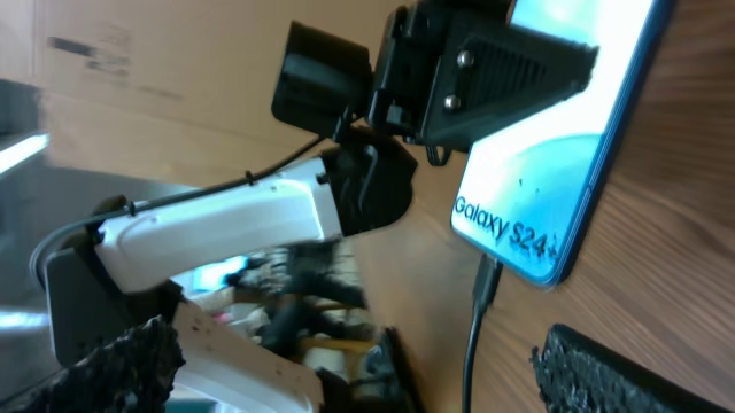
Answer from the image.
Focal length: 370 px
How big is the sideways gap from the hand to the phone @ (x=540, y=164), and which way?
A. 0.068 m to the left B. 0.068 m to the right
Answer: B
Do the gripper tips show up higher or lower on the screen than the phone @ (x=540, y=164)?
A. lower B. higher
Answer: A
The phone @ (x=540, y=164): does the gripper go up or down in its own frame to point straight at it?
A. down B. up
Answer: B
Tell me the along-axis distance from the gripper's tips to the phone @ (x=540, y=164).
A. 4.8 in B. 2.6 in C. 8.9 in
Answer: B
